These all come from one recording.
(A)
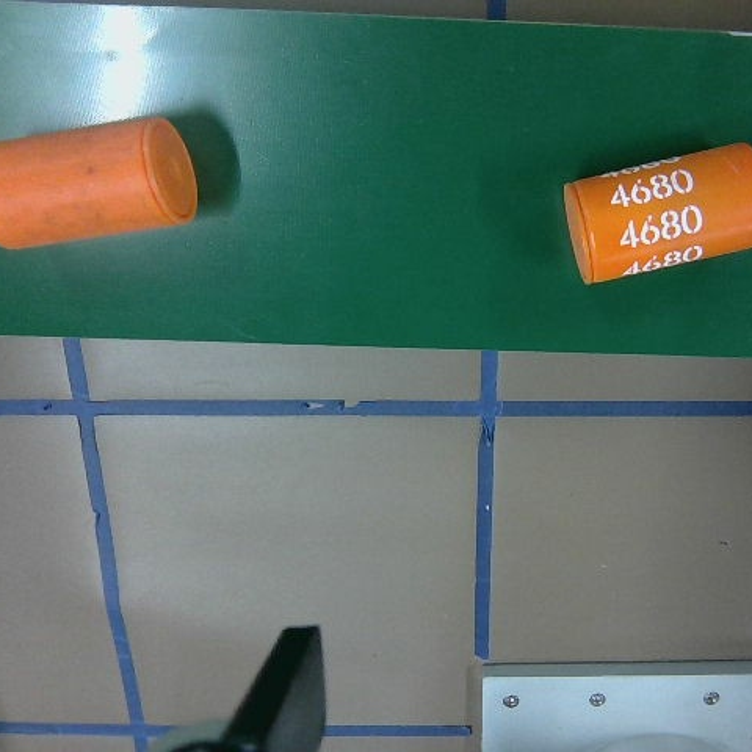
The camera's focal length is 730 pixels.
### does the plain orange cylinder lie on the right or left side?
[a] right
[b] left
b

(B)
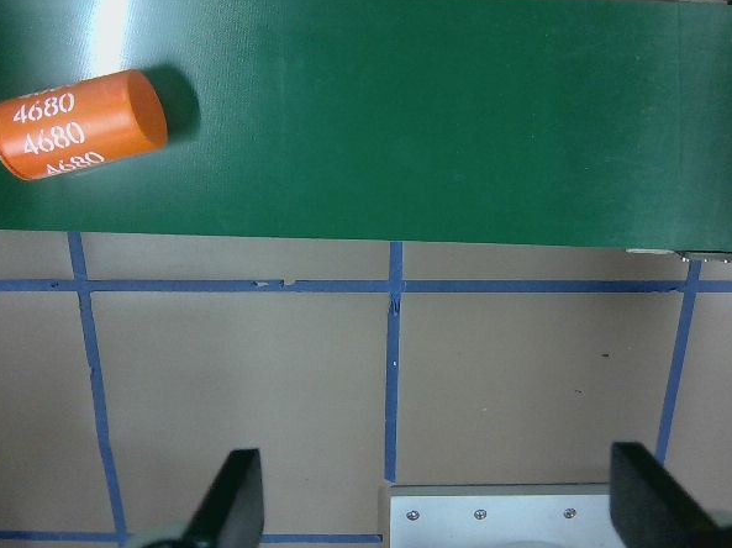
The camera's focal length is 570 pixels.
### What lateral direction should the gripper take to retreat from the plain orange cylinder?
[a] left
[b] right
b

